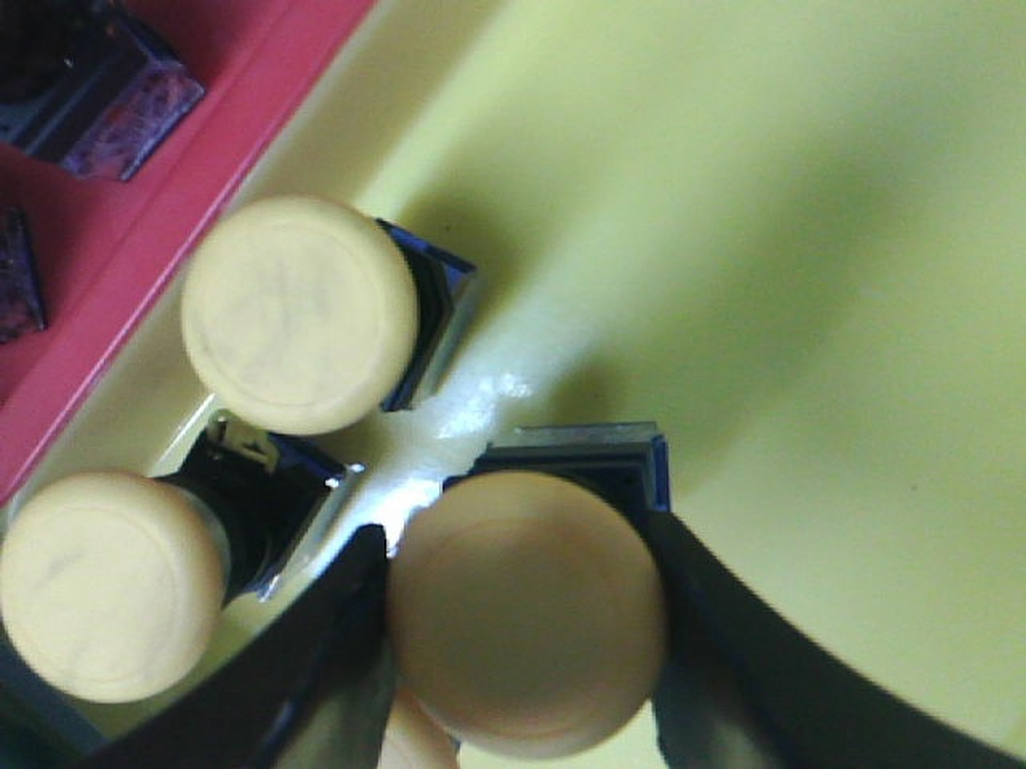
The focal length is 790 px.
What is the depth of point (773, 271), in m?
0.186
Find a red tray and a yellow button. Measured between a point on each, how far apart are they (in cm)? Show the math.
Red tray: at (105, 233), depth ≈ 20.6 cm
Yellow button: at (113, 567), depth ≈ 13.0 cm
Offset in the image plane ≈ 7.8 cm
Depth offset = 20.6 − 13.0 = 7.6 cm
Straight-line distance = √(offset in the image plane² + depth offset²) = √(7.8² + 7.6²) = 10.9 cm
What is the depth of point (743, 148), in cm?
18.5
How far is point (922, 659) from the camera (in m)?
0.186
